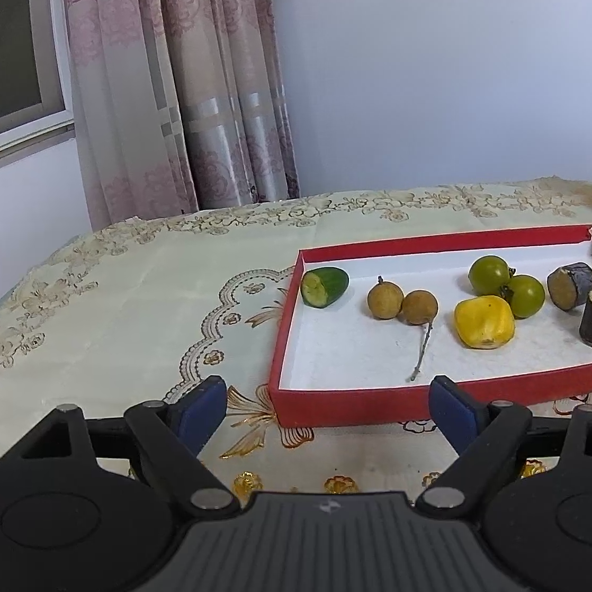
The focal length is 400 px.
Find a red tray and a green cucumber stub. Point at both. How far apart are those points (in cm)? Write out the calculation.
Red tray: pixel (304, 402), depth: about 21.9 cm
Green cucumber stub: pixel (324, 285), depth: about 33.0 cm
Offset across the image: about 6.8 cm
Depth offset = 33.0 - 21.9 = 11.1 cm
Straight-line distance = sqrt(offset across the image^2 + depth offset^2) = sqrt(6.8^2 + 11.1^2) = 13.0 cm
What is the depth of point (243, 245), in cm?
48.5
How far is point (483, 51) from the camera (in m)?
0.905
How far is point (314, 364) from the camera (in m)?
0.282
